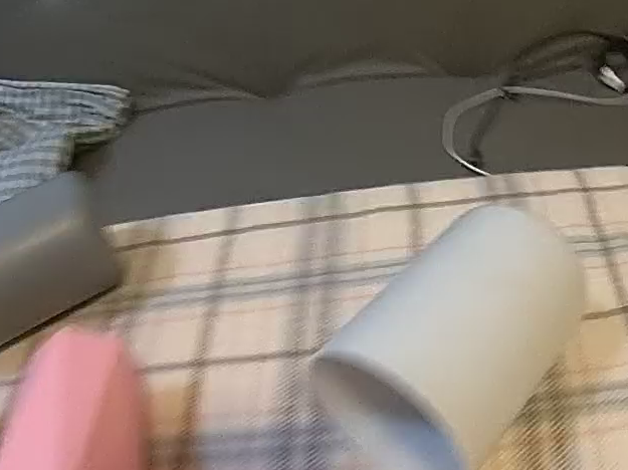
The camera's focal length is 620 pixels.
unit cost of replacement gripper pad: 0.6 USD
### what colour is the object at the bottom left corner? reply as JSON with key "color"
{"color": "pink"}

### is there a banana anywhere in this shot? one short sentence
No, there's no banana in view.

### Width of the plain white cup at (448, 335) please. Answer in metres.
0.065 m

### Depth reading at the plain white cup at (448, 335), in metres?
Estimated at 0.200 m.

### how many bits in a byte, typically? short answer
8 bits

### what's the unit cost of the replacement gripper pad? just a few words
0.6 USD

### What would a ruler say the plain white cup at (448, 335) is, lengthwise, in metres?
I'd put the plain white cup at (448, 335) at 0.116 m.

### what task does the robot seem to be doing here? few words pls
Handling cups on a cloth

